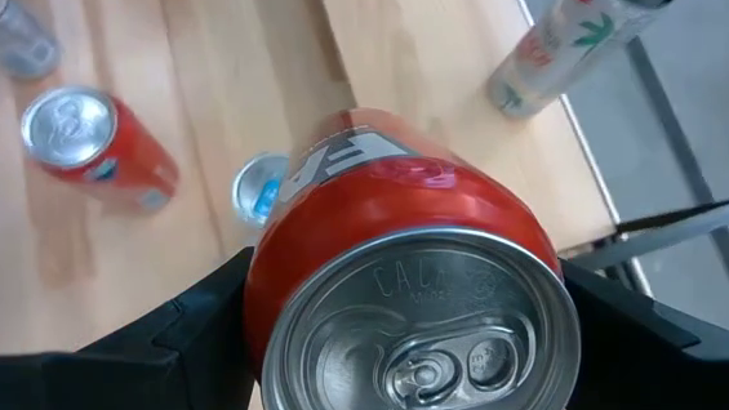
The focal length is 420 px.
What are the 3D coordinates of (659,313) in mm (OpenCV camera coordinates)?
(50, 18, 70)

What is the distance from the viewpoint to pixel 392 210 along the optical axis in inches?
2.47

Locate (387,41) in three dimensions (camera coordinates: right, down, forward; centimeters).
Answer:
(2.2, -15.4, 39.2)

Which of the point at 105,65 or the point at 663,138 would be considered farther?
the point at 663,138

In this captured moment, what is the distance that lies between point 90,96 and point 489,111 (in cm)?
31.6

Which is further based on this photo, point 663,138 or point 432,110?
point 663,138

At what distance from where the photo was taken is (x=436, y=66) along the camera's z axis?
0.392 m

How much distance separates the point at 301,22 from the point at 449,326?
1.414 feet

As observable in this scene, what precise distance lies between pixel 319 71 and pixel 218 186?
152 mm

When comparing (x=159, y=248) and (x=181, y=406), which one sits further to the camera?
(x=159, y=248)

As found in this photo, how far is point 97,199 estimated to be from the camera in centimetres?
36.6

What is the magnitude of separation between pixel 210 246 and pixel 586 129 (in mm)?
1439

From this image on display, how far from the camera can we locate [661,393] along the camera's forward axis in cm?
6.2

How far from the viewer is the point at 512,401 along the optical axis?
71 mm

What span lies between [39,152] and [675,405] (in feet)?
1.034

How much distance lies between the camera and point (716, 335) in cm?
6.3

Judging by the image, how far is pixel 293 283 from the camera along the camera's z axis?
2.52 inches

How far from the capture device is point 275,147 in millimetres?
399

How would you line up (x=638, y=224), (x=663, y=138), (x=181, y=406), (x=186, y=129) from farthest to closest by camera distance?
(x=663, y=138) > (x=186, y=129) > (x=638, y=224) > (x=181, y=406)

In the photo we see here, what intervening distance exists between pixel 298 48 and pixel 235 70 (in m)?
0.067

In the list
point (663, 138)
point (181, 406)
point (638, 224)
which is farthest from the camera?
point (663, 138)

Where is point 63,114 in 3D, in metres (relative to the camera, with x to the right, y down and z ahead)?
(-0.187, -0.057, 0.260)

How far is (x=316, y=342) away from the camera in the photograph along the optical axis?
6.4 cm
